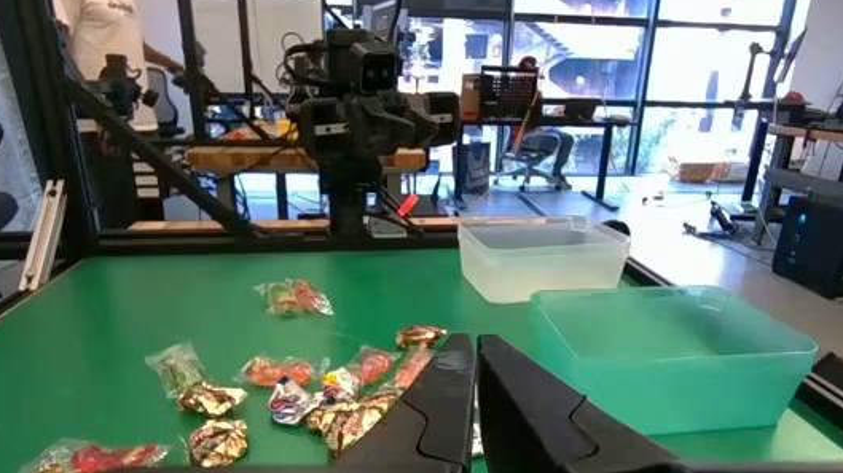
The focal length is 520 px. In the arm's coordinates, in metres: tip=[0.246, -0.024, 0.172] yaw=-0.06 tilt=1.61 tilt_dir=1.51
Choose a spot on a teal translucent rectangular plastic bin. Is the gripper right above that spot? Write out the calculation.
Teal translucent rectangular plastic bin: at (652, 371)
Where the gripper would land: below the picture
Error right in the picture ≈ 0.136 m
Error up in the picture ≈ 0.209 m
Picture right, in the arm's axes = (cos(yaw), sin(yaw)) = (cos(-0.06), sin(-0.06)) = (0.998, -0.060)
Picture up, in the arm's axes = (-sin(yaw), cos(yaw)) = (0.060, 0.998)
Move = error right × picture right + error up × picture up = 0.136 × (0.998, -0.060) + 0.209 × (0.060, 0.998) = (0.148, 0.200) m
Target = tip + move = (0.246, -0.024) + (0.148, 0.200) = (0.394, 0.176) m
Distance to move = √(0.148² + 0.200²) = 0.249 m
Lined up (within 0.02 m)? 0.249 ≥ 0.02, so no
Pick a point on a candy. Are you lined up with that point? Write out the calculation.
Candy: at (217, 441)
Where the gripper would land: below the picture
Error right in the picture ≈ -0.147 m
Error up in the picture ≈ 0.183 m
Picture right, in the arm's axes = (cos(yaw), sin(yaw)) = (cos(-0.06), sin(-0.06)) = (0.998, -0.060)
Picture up, in the arm's axes = (-sin(yaw), cos(yaw)) = (0.060, 0.998)
Move = error right × picture right + error up × picture up = -0.147 × (0.998, -0.060) + 0.183 × (0.060, 0.998) = (-0.136, 0.191) m
Target = tip + move = (0.246, -0.024) + (-0.136, 0.191) = (0.110, 0.167) m
Distance to move = √((-0.136)² + 0.191²) = 0.234 m
Lined up (within 0.02 m)? 0.234 ≥ 0.02, so no
